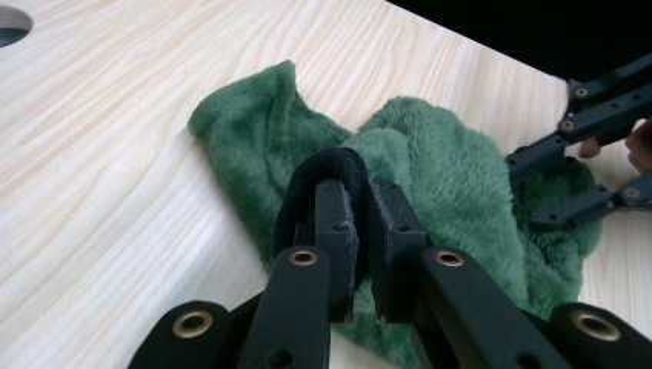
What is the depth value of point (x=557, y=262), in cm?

19.8cm

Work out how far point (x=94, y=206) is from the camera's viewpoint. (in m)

0.179m

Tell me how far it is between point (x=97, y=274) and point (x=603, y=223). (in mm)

329mm

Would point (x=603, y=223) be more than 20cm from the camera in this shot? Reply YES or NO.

YES

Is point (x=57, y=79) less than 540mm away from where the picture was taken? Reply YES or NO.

YES

